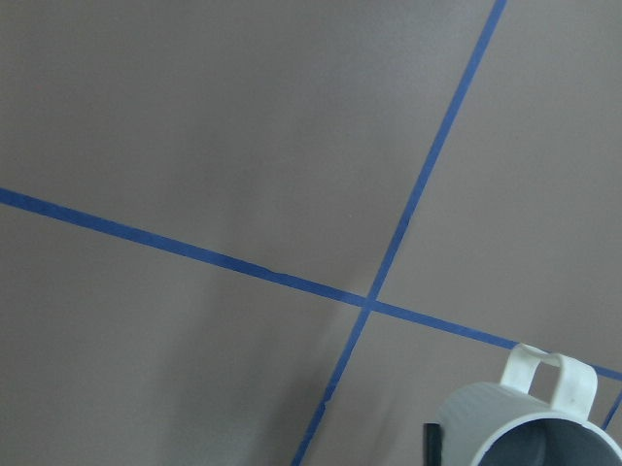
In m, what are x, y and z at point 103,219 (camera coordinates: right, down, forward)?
(-0.144, -0.011, 0.313)

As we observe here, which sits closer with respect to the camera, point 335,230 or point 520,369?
point 520,369

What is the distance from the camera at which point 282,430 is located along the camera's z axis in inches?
16.02

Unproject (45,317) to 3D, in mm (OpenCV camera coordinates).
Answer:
(-188, 58, 318)

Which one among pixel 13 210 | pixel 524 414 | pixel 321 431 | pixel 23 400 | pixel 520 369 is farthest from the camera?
pixel 321 431

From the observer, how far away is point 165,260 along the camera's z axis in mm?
334

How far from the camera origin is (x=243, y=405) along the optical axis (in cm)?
38.8

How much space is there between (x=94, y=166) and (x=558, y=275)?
43.7 cm

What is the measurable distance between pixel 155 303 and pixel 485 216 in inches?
11.56

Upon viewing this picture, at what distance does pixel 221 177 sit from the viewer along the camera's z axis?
33.0 centimetres

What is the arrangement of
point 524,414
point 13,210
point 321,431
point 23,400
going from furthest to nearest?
point 321,431, point 23,400, point 13,210, point 524,414

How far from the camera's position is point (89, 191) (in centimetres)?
30.6

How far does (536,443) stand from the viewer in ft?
0.855

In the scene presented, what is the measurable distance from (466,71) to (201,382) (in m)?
0.334

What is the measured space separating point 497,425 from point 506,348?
280 mm

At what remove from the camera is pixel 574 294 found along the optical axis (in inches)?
18.81

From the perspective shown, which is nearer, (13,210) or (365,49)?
(13,210)

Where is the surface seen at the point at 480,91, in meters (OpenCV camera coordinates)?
(0.141, -0.120, 0.377)

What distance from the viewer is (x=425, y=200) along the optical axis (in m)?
0.389

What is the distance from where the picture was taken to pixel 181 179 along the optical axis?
322 millimetres

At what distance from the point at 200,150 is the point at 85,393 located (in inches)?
8.02

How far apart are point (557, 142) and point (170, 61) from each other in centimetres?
34.2

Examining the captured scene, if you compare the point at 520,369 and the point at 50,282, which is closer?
the point at 520,369
